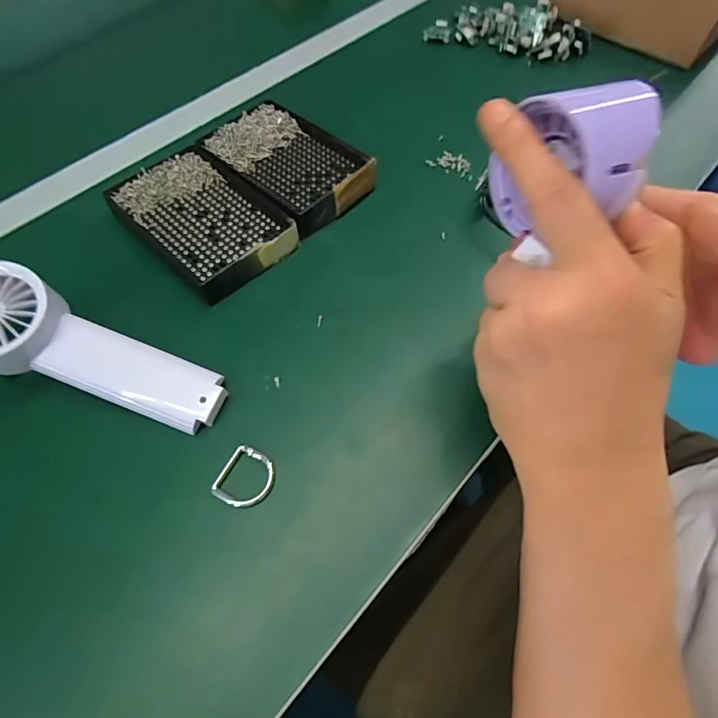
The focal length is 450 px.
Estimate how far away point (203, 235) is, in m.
0.344
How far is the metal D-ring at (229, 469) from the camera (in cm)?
26.3
